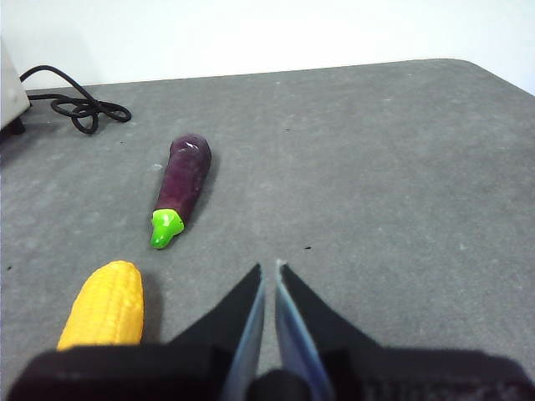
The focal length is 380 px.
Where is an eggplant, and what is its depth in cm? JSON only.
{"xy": [190, 154], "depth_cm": 38.1}
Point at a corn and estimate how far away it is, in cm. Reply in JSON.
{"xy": [106, 312], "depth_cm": 21.7}
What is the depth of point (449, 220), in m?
0.335
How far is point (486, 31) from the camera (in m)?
0.720
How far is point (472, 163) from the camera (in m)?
0.414
